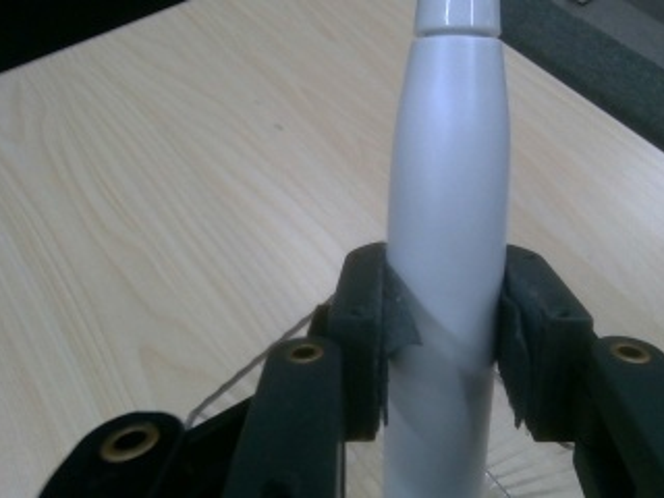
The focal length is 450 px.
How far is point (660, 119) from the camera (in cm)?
120.1
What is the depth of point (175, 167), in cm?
31.0
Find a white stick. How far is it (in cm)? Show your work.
Position in the image: (449, 187)
Opposite edges: (388, 248), (504, 250)
Span in pixels = sqrt((504 - 388)^2 + (250 - 248)^2) = 116 px
Actual span ≈ 2.3 cm
Depth = focal length * actual span / span in pixels = 450 * 2.3 / 116 = 8.9 cm
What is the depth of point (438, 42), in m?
0.082
